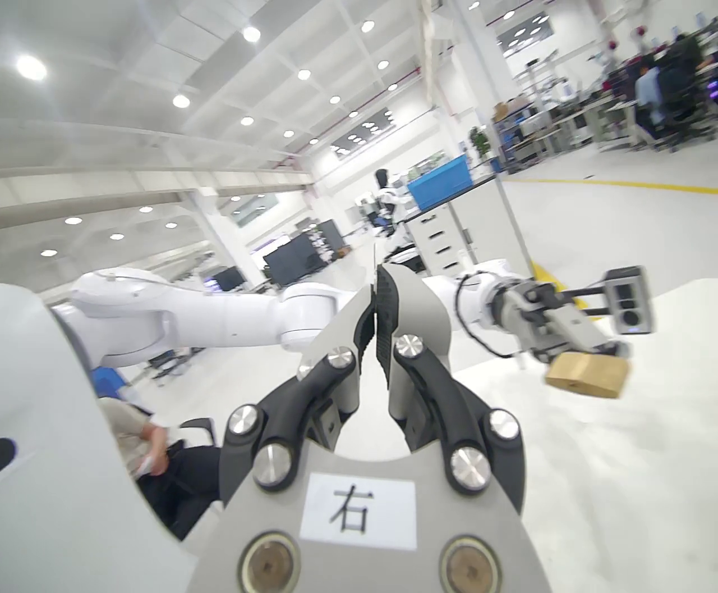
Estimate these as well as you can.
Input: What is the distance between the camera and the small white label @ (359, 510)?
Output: Somewhere near 4.8 centimetres.
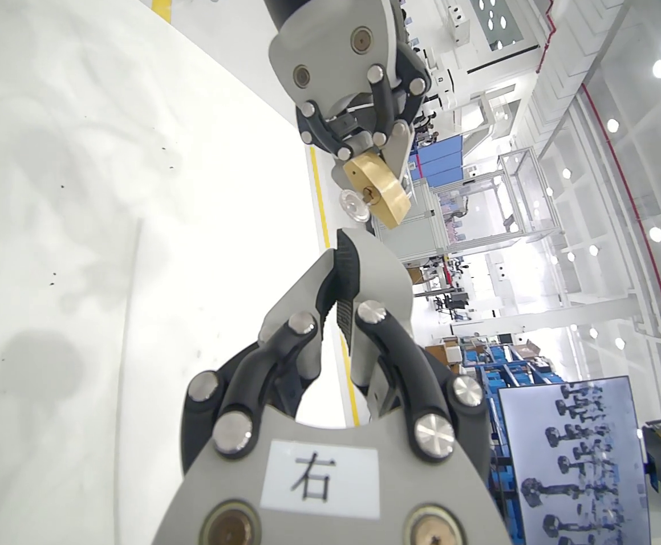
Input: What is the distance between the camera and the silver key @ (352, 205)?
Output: Somewhere near 15.8 centimetres.
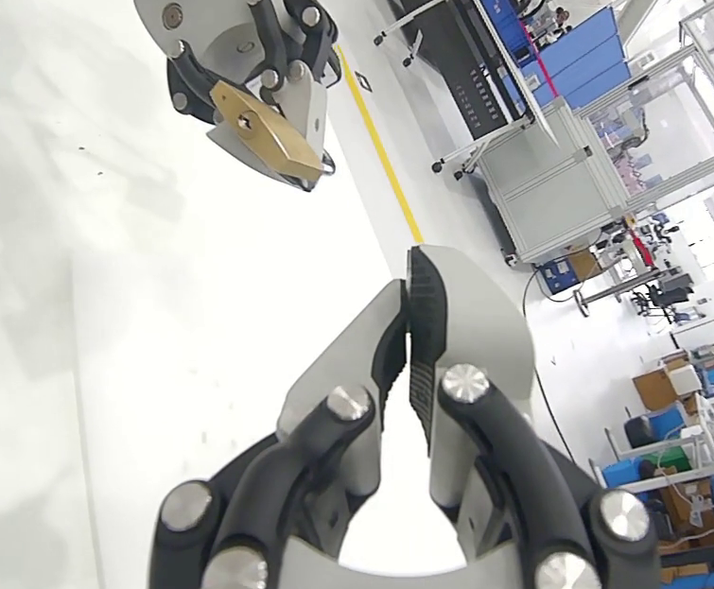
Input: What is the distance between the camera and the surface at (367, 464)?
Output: Somewhere near 8.9 centimetres.
